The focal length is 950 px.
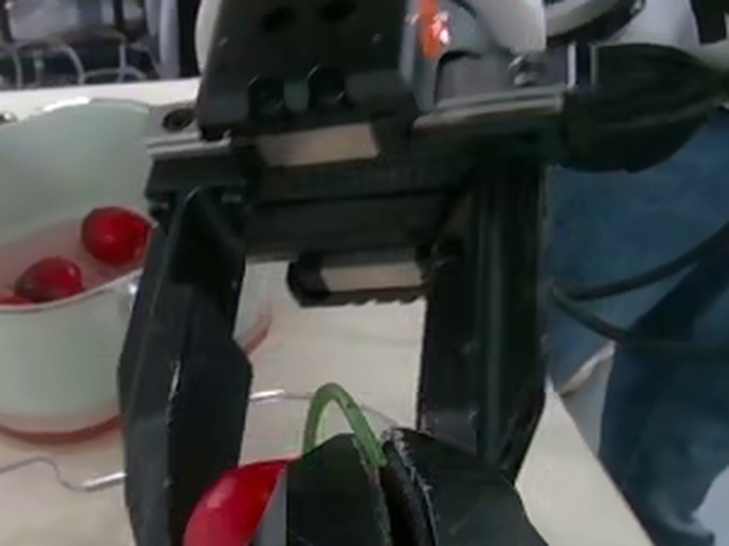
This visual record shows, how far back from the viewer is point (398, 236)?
0.17 metres

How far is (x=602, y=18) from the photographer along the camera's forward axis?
309mm

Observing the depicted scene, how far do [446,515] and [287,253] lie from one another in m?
0.11

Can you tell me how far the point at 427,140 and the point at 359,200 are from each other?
0.75 inches

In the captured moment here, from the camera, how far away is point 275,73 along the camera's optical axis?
0.15m

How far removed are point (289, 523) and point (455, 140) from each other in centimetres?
9.1

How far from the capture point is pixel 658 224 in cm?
71.4

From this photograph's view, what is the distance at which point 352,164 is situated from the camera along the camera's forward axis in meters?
0.16

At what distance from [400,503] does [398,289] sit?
108mm

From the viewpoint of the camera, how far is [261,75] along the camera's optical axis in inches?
5.77

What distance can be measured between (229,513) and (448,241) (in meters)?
0.07

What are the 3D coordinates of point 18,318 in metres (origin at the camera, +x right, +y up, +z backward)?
(-0.119, -0.015, -0.318)

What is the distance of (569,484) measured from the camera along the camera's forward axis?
1.207 feet

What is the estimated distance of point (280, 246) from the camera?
0.18m

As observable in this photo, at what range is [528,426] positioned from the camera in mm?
129

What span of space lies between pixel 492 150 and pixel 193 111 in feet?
0.17

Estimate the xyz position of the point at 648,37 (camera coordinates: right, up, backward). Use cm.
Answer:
(9.0, 7.4, -32.0)

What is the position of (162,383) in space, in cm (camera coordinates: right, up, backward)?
(-3.1, -1.7, -14.2)
